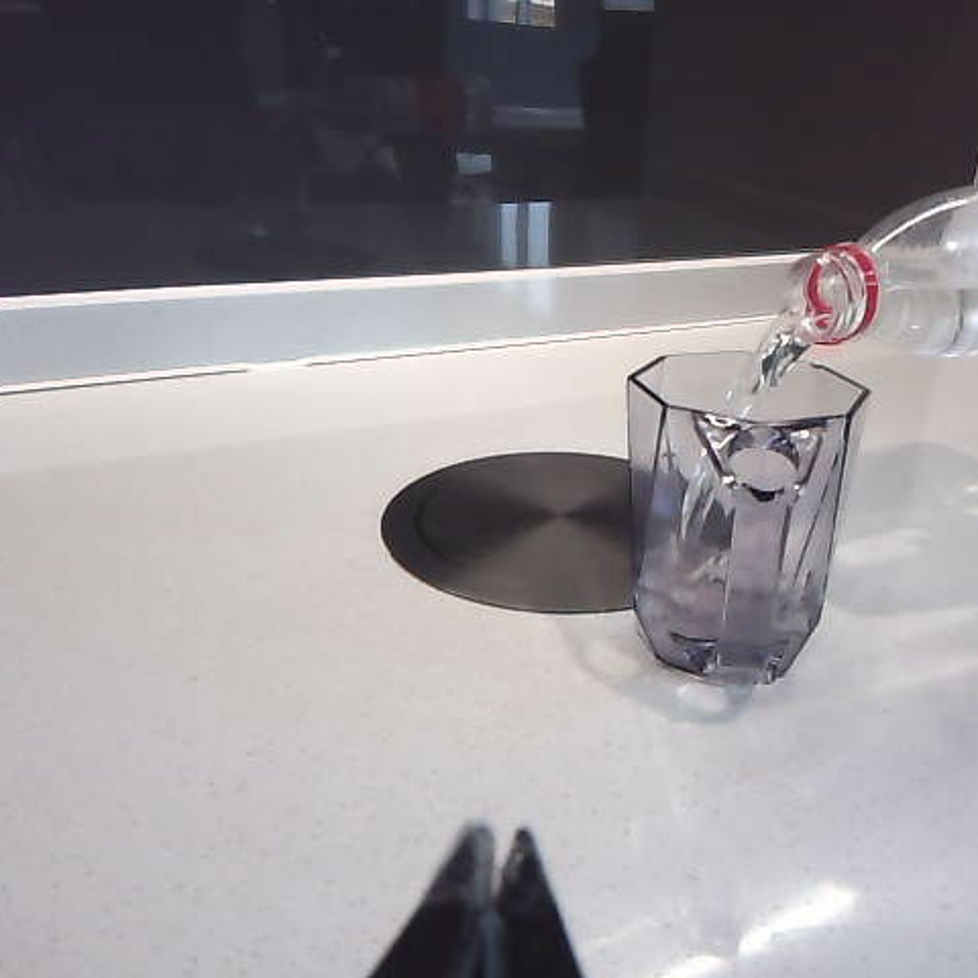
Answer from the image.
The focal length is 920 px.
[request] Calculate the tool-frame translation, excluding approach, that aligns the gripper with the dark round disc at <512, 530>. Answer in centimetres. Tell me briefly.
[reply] It's 3.0 centimetres left and 14.8 centimetres down.
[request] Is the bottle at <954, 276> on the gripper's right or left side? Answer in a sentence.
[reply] To line up with the bottle at <954, 276>, the gripper must shift right.
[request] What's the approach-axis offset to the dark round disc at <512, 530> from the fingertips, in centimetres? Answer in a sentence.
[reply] The remaining forward travel before the fingers are even with the dark round disc at <512, 530> is 30.7 centimetres.
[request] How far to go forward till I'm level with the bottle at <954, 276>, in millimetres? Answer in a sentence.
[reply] In the pointing direction, the distance still to close between the jaws and the bottle at <954, 276> is 242 millimetres.
